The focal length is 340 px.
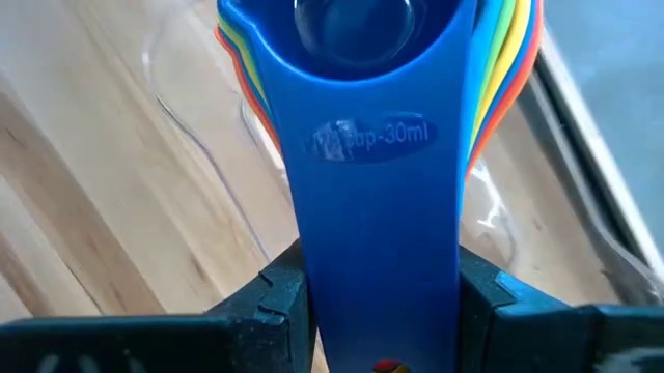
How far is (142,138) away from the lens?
250 mm

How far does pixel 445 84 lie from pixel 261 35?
3.9 centimetres

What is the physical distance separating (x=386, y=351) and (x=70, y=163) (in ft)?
0.904

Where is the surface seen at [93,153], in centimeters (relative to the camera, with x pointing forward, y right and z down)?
(24.9, -18.3, -2.6)

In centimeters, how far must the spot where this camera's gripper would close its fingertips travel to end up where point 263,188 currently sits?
16.4

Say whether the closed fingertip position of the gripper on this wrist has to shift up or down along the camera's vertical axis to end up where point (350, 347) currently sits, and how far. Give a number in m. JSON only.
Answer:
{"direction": "down", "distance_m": 0.022}

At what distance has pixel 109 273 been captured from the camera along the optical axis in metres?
0.257

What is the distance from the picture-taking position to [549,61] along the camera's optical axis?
0.246 metres

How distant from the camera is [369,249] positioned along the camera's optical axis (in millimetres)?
76

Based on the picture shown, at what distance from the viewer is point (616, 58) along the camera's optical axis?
25.8 cm

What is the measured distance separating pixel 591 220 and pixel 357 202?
0.276m

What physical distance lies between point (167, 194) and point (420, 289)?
0.232 metres

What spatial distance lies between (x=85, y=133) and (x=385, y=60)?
265 millimetres

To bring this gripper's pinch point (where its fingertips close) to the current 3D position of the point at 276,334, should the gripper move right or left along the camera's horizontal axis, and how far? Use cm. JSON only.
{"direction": "left", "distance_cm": 2.0}

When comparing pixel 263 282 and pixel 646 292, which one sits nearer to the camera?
pixel 263 282

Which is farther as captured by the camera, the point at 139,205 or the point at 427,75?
the point at 139,205

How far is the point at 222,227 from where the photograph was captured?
258mm

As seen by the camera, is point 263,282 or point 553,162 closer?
point 263,282

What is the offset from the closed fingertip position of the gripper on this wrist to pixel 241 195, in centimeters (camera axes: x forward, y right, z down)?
(14.8, -8.5, -1.3)

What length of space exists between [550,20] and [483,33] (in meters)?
0.244

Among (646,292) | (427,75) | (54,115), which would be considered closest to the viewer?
(427,75)

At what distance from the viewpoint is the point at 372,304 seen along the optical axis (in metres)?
0.080

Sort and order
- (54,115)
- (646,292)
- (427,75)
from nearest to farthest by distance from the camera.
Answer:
(427,75), (54,115), (646,292)

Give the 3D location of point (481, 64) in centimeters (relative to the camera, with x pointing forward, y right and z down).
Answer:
(6.9, 3.0, -2.5)

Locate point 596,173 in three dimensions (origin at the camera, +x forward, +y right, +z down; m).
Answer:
(0.256, 0.198, -0.011)

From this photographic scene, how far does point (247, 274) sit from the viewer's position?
0.263m

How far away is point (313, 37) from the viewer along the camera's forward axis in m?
0.073
